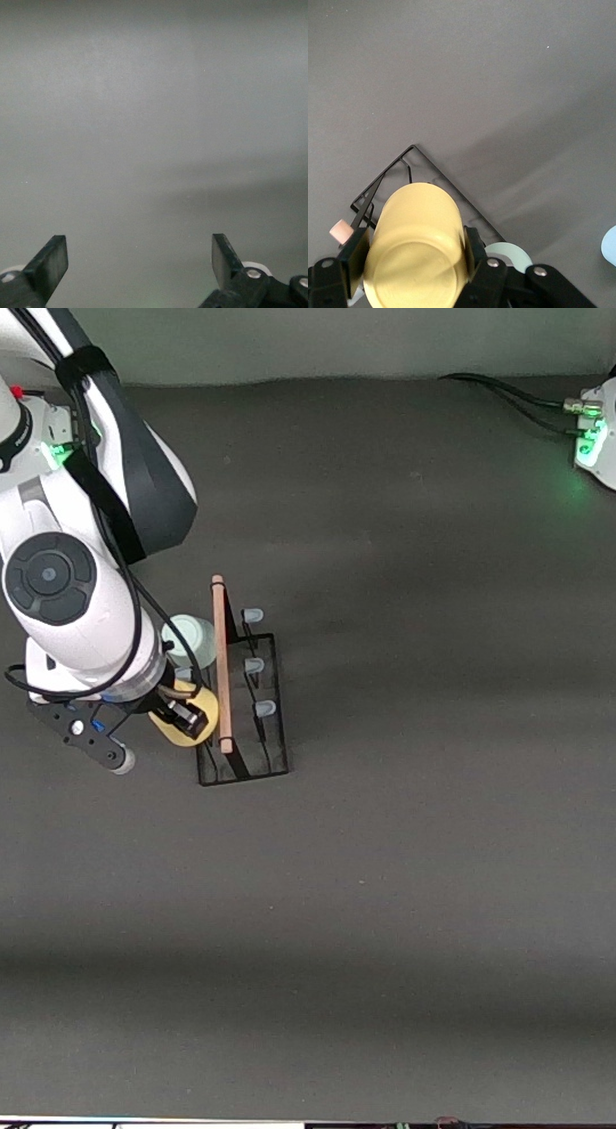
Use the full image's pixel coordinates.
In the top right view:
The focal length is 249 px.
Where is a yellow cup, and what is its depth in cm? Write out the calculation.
Location: (416, 237)
Opposite edges: (370, 245), (465, 245)
Size in pixels = 465 - 370 = 95 px
True size ≈ 5.3 cm
Depth = focal length · true size / size in pixels = 249 · 5.3 / 95 = 13.9 cm
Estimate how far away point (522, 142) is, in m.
0.360
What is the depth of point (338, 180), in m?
0.365
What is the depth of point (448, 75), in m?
0.339
